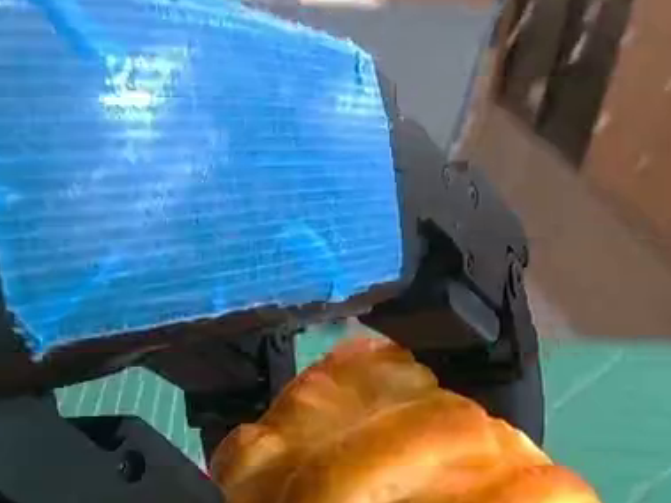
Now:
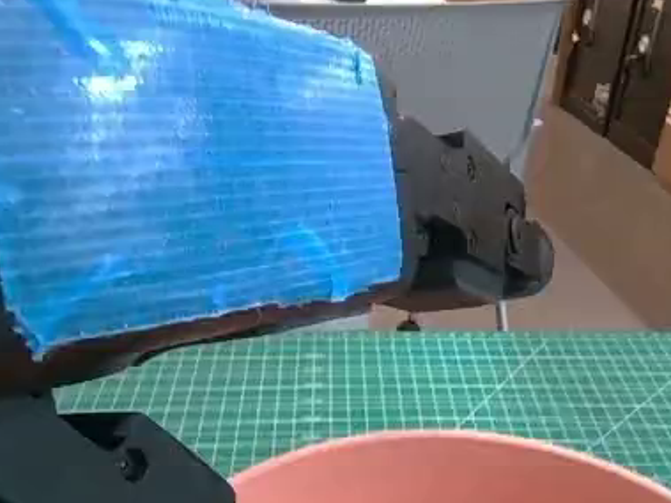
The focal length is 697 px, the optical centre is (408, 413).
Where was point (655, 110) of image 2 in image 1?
[586, 114]
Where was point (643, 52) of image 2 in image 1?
[578, 56]
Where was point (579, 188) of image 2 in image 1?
[510, 185]
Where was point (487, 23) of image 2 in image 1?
[423, 21]
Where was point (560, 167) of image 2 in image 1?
[493, 162]
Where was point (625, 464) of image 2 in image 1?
hidden
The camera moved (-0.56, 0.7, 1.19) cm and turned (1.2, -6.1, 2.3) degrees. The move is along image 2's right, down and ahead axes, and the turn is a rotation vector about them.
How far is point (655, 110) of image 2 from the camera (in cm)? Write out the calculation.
In image 1: (586, 114)
Lens distortion: small
Without the rotation = (586, 114) rotated by (-1.2, 6.1, -2.3) degrees = (653, 113)
Disparity in y = 113 − 110 = 3 px, too small to triangulate
Estimated depth ≈ 260.4 cm
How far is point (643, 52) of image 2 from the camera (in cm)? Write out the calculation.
In image 1: (578, 56)
Lens distortion: small
Without the rotation = (578, 56) rotated by (-1.2, 6.1, -2.3) degrees = (642, 55)
Disparity in y = 55 − 52 = 3 px, too small to triangulate
Estimated depth ≈ 264.6 cm
